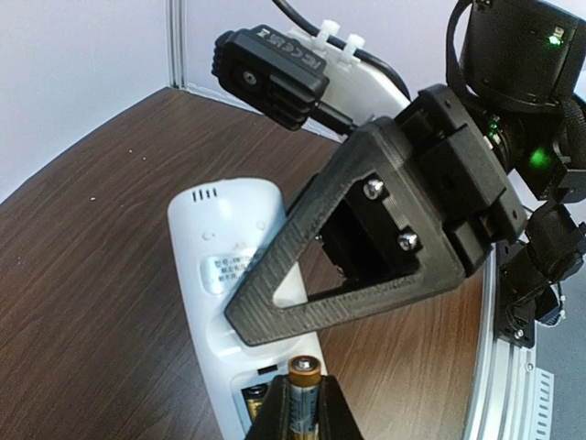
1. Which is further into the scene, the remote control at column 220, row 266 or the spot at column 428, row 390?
Looks like the spot at column 428, row 390.
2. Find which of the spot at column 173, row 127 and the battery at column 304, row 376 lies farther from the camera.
I'd go with the spot at column 173, row 127.
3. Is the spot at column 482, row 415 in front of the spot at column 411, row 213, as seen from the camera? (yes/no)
no
